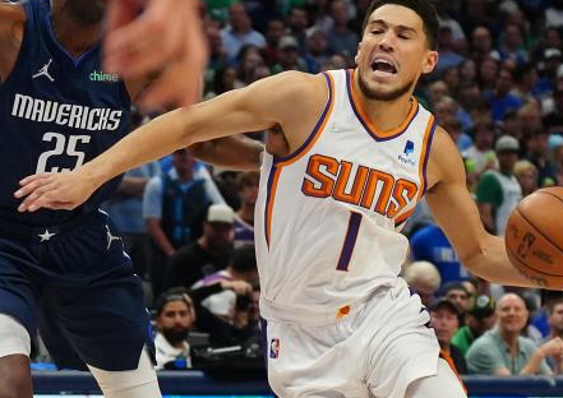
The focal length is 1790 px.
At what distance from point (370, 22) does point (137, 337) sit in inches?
58.0

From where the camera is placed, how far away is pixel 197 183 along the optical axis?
13.5 metres

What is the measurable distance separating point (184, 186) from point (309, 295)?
23.2 ft

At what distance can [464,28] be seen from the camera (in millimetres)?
21177

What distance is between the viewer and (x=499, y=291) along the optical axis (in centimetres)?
1483

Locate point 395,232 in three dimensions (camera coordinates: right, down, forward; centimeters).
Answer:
(41, 12, 655)

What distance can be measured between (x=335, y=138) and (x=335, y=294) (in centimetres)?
56

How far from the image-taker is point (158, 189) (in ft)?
43.7

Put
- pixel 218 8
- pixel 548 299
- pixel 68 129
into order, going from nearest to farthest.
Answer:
1. pixel 68 129
2. pixel 548 299
3. pixel 218 8

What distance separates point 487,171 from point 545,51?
5.87m

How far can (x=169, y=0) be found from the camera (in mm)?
1969

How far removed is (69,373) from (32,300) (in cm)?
476

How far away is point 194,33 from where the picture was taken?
6.68 feet

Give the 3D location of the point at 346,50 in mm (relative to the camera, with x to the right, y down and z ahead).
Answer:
(667, -1526, 18462)

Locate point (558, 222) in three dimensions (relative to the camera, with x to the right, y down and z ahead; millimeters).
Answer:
(969, 83, 6291)

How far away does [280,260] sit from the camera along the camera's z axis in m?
6.47

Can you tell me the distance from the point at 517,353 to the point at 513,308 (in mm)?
419

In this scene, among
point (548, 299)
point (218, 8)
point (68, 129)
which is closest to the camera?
point (68, 129)

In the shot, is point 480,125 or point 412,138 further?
point 480,125

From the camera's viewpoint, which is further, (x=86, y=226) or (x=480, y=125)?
(x=480, y=125)

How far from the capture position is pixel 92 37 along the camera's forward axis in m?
6.04

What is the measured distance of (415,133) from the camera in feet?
21.5

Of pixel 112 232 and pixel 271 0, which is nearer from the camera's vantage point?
pixel 112 232
